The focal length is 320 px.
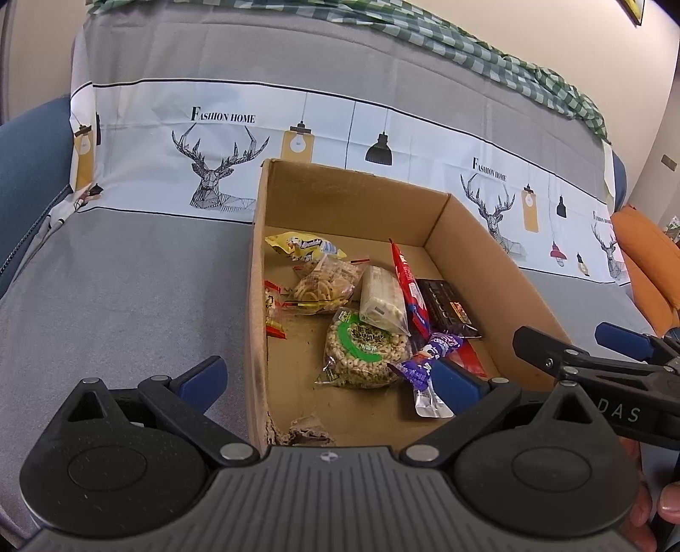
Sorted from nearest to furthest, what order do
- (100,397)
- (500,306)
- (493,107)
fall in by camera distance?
(100,397) → (500,306) → (493,107)

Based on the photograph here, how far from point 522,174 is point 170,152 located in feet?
2.778

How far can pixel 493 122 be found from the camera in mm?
646

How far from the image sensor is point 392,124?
595 mm

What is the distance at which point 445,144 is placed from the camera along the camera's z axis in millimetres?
632

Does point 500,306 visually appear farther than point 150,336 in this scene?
Yes

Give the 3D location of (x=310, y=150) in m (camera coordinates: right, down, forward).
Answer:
(-0.041, -0.264, 0.583)

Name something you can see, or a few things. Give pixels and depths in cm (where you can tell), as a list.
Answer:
- orange cushion (646, 259)
- purple packet (429, 353)
- round green-labelled cracker pack (361, 355): 28.0 cm
- yellow packet (304, 246): 35.8 cm
- pale bar (381, 299): 29.6 cm
- open cardboard box (480, 238): 38.7 cm

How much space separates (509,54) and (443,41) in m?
0.359

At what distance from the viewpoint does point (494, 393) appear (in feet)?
0.274

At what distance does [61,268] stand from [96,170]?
275mm

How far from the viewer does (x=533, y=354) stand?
149mm

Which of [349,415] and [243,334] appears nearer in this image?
[349,415]

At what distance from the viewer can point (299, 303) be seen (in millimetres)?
322

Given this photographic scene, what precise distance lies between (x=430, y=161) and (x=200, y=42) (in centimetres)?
54.7

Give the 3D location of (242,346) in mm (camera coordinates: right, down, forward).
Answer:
(-93, 65, 319)

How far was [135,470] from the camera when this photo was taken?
0.152ft

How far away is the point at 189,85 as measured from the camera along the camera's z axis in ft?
1.547
